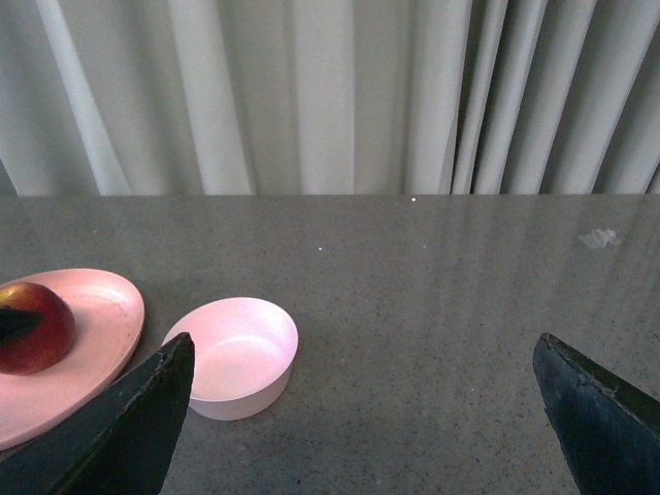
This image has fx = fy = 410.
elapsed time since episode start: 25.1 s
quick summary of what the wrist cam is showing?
A dark tabletop with a pink plate holding a round red fruit at the left, a small pink bowl beside it, a pale curtain behind, and dark gripper fingers at both sides.

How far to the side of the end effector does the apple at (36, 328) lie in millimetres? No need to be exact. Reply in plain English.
277 millimeters left, approximately.

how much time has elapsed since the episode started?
25.1 s have elapsed.

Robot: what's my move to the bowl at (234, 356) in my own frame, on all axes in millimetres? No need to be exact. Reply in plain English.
That's 103 millimeters left, 221 millimeters down and 223 millimeters forward.

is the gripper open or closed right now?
It's open, with the fingers spread wide apart.

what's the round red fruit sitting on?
It's on the pink plate.

